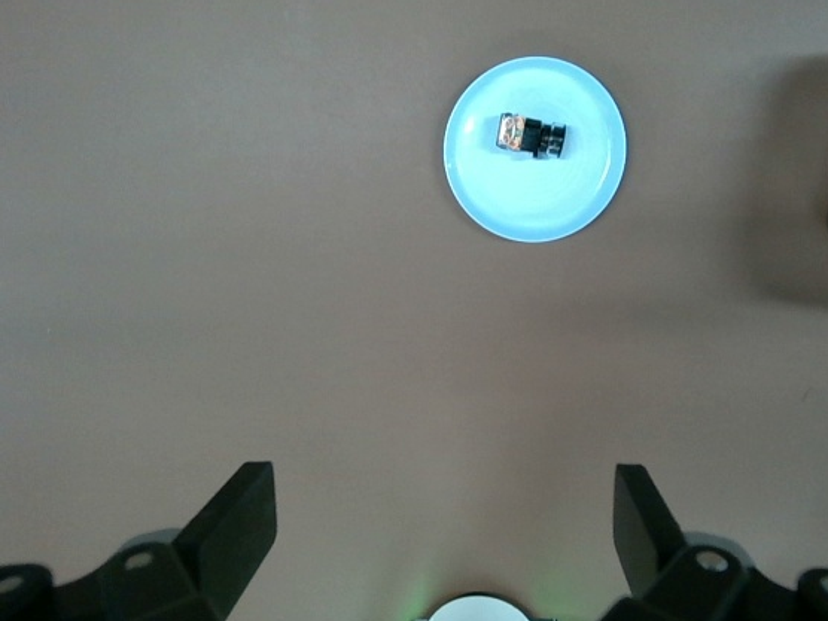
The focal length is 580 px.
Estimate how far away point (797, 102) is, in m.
0.58
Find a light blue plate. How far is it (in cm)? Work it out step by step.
Pixel: (524, 197)
Opposite edges: (535, 57), (535, 241)
Size in the image = 241 - 57 = 184 px
True size ≈ 18.6 cm
Distance from the camera = focal length · true size / size in the image = 580 · 18.6 / 184 = 58.6 cm
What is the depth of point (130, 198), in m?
0.64
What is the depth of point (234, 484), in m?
0.14
